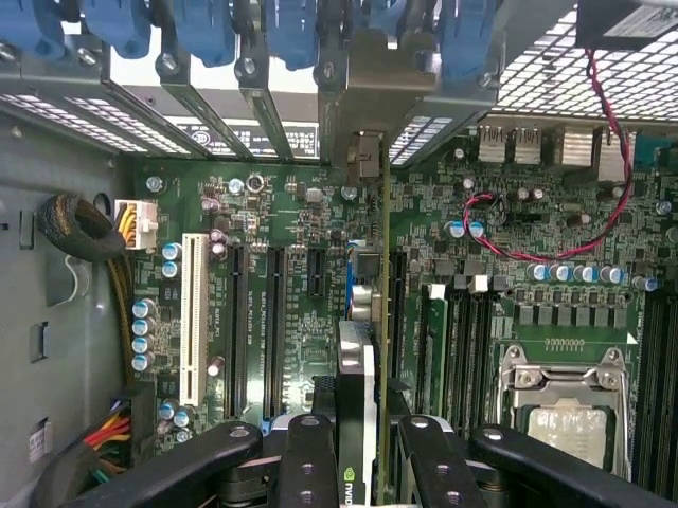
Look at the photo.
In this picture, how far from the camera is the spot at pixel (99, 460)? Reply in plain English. From the viewpoint of this photo, the spot at pixel (99, 460) is 17.5 cm away.
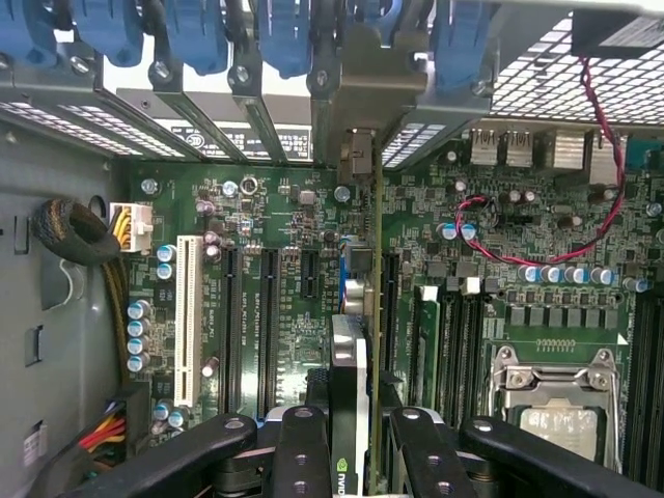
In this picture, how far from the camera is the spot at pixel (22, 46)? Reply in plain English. From the viewpoint of this photo, the spot at pixel (22, 46) is 9.3 cm away.
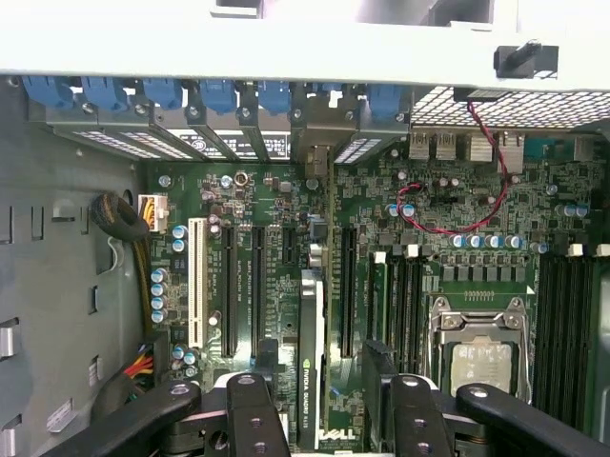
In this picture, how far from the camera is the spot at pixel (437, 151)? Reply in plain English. From the viewpoint of this photo, the spot at pixel (437, 151) is 24.5 cm away.
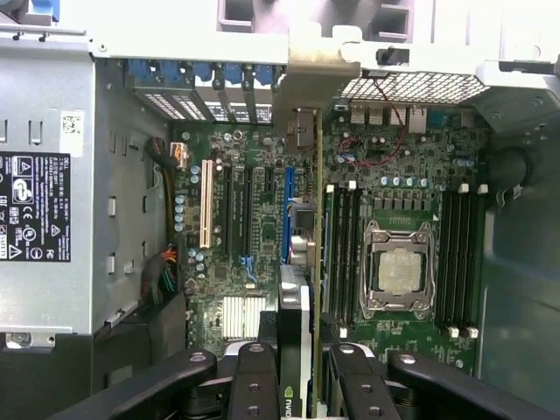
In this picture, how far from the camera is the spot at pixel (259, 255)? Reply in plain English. From the viewpoint of this photo, the spot at pixel (259, 255) is 35.3 cm away.
